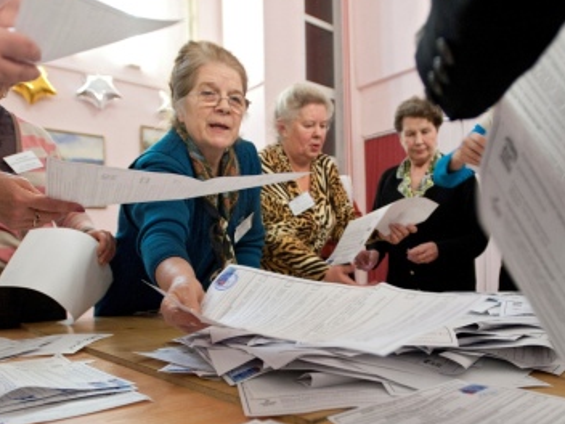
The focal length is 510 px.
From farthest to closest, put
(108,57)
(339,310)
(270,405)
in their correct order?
(108,57) → (339,310) → (270,405)

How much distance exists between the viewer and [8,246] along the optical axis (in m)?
1.43

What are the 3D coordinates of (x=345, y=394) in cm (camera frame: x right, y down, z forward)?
(7, 19, 52)

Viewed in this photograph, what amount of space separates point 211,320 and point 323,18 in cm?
522

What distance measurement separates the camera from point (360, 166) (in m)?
5.40

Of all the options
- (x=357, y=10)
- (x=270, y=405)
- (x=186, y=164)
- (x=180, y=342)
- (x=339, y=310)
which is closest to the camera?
(x=270, y=405)

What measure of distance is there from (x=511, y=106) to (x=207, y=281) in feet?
3.41

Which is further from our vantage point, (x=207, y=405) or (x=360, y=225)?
(x=360, y=225)

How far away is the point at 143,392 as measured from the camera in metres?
0.59

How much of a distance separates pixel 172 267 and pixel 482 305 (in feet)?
1.89

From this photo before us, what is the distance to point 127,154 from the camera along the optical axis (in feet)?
14.8

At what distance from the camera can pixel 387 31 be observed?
504 cm

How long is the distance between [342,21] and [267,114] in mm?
1677

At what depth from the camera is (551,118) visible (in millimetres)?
506

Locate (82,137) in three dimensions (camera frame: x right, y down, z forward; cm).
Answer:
(-158, -59, 421)

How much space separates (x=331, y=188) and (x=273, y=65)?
2799mm

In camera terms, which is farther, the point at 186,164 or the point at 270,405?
the point at 186,164

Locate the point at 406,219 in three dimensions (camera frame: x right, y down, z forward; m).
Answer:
(0.41, 0.02, 1.67)

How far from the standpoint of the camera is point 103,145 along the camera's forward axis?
14.2 ft

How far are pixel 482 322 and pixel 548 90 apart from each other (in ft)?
1.00

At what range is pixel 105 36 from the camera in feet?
2.01

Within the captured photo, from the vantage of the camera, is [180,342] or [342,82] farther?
[342,82]

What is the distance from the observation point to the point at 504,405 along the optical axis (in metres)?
0.46
